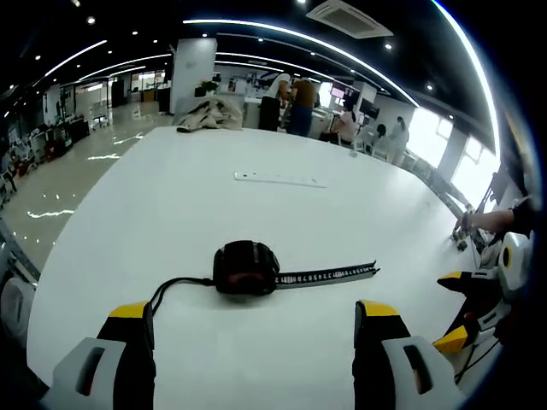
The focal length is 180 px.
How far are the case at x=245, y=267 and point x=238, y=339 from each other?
Around 10.6 centimetres

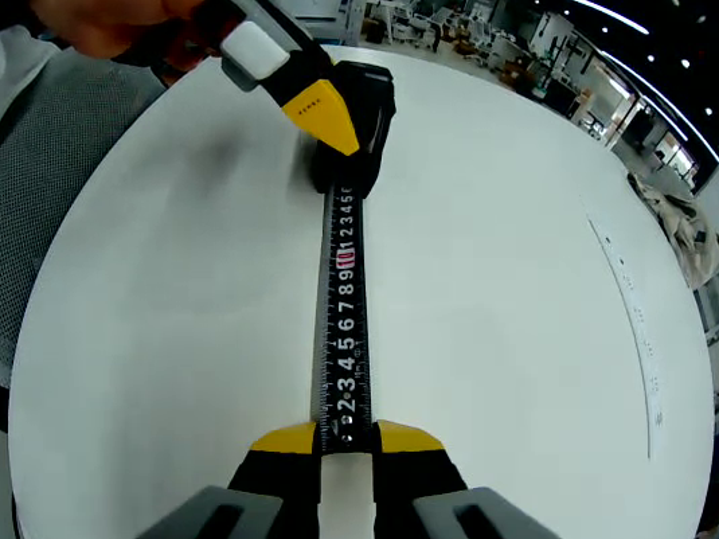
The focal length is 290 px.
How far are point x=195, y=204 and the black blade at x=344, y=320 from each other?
Around 13.7 centimetres

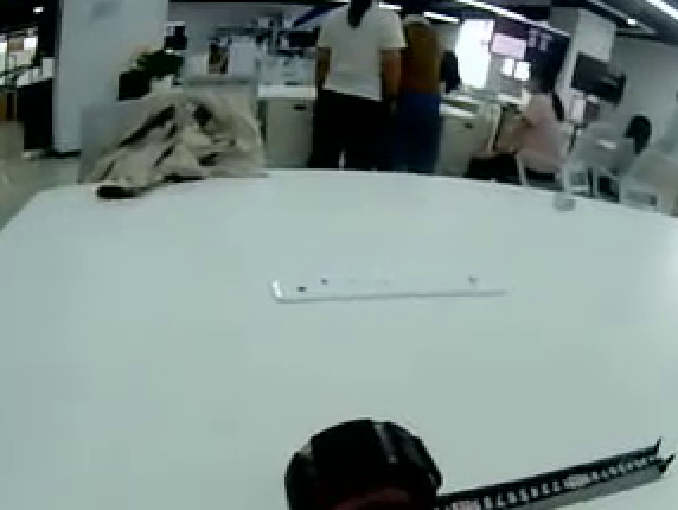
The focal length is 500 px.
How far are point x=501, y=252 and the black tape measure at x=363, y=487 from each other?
Around 61.3 centimetres

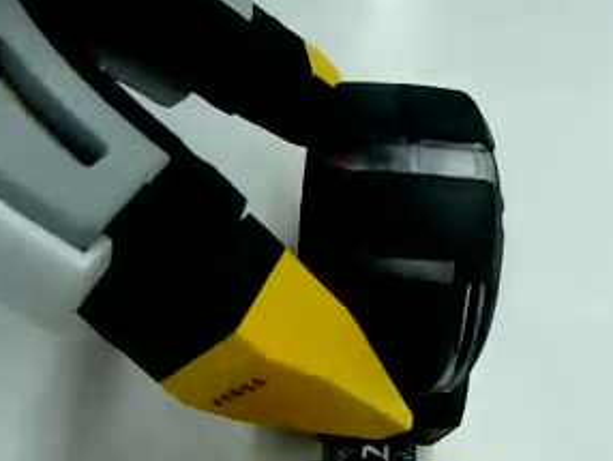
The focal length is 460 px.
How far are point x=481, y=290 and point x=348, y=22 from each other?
Around 29.4 centimetres

